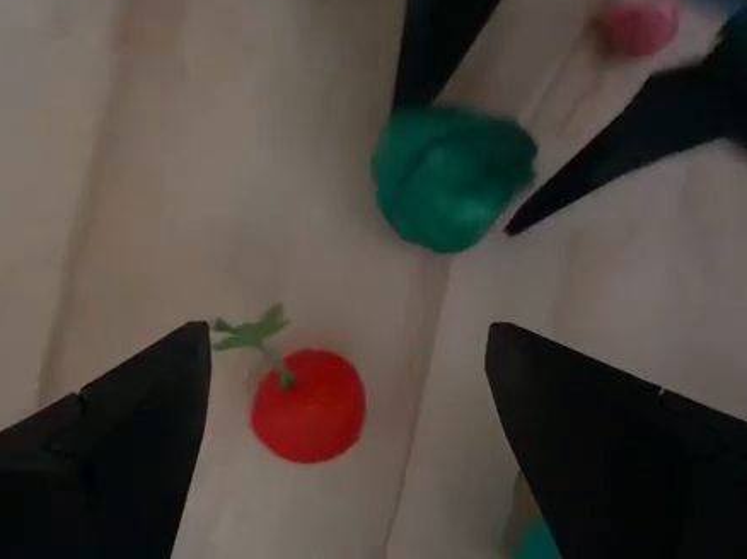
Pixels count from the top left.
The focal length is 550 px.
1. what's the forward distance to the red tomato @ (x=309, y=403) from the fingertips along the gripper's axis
about 55 mm
